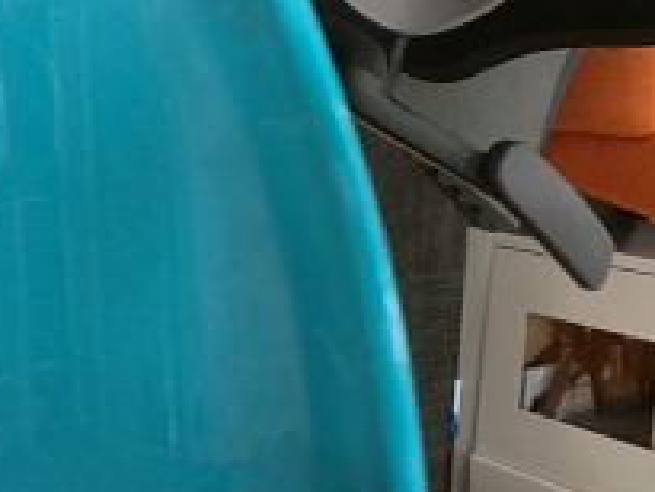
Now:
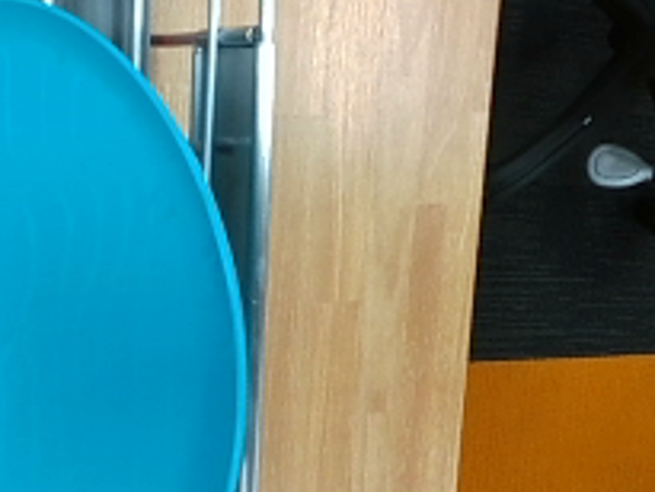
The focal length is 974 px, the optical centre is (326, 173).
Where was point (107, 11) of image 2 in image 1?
out of view
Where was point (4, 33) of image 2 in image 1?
out of view
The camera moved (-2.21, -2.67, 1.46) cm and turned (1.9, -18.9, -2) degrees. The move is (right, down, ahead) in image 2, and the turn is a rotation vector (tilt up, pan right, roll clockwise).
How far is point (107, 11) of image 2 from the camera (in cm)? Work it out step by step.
Same point in image 1: out of view, so can't triangulate
Depth: about 35.4 cm
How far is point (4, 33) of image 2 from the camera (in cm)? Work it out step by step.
Same point in image 1: out of view, so can't triangulate
Depth: about 25.9 cm
